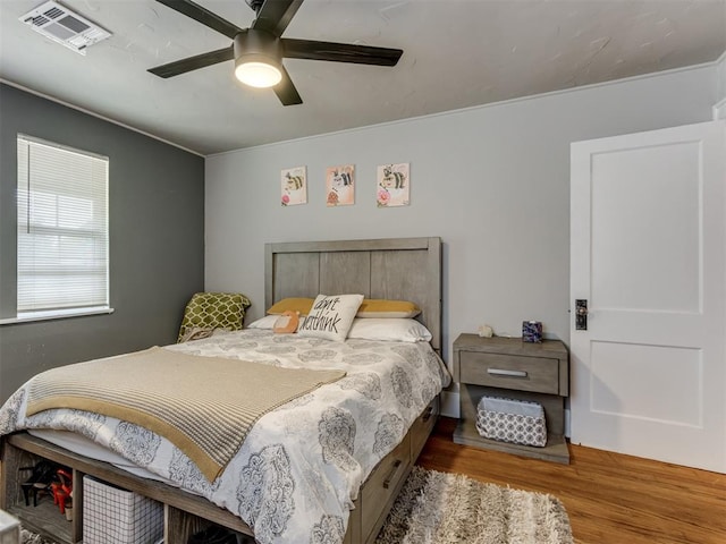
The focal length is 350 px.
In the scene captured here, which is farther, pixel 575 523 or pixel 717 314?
pixel 717 314

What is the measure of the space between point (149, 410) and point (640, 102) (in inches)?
129

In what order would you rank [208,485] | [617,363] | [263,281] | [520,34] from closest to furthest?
[208,485] → [520,34] → [617,363] → [263,281]

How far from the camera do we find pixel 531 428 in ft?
7.42

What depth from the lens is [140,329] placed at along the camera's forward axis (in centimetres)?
324

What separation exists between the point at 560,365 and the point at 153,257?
11.5ft

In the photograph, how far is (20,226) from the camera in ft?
8.04

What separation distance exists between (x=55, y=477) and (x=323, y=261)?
7.22 feet

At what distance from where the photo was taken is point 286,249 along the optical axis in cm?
337

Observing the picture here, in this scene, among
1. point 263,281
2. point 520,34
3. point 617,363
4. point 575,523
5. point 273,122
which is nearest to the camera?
point 575,523

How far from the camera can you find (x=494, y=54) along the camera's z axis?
6.86 ft

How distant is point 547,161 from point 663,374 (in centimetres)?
157

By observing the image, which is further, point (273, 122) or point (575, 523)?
point (273, 122)

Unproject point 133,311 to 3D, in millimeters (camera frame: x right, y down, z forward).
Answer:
(-2079, 354, 3180)

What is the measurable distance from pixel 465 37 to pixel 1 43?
8.53ft

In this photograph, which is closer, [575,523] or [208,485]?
[208,485]

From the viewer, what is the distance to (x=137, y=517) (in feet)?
4.44

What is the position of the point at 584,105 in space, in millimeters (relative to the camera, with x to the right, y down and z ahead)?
(1563, -1171, 2477)

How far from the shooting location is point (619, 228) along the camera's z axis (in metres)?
2.25

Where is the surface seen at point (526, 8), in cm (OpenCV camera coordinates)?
(80, -129, 171)

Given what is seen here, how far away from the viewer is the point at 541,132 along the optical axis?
2.59m

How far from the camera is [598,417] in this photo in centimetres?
229

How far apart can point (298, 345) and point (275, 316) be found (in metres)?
0.77
